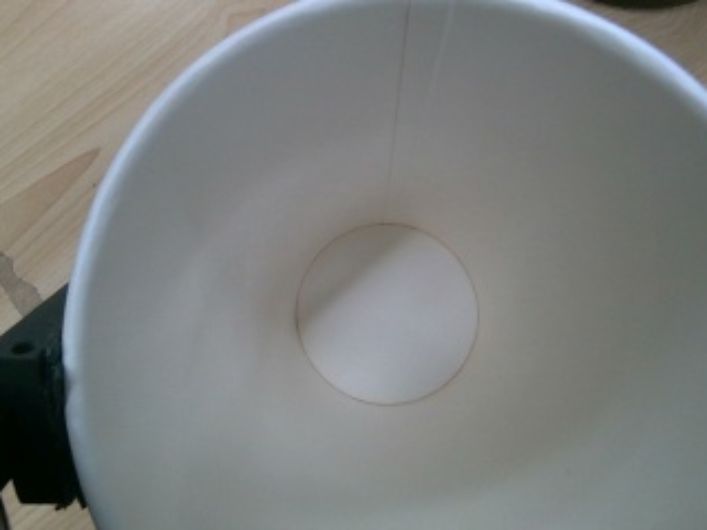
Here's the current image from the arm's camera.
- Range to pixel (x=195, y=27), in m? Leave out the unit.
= 0.183
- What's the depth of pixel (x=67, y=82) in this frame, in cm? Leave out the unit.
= 17.5
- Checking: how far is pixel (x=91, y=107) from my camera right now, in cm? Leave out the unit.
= 17.4
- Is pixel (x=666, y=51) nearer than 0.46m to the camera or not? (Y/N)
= Y
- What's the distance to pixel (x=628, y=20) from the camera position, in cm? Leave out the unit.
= 19.6
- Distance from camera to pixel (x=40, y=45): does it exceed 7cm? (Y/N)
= Y
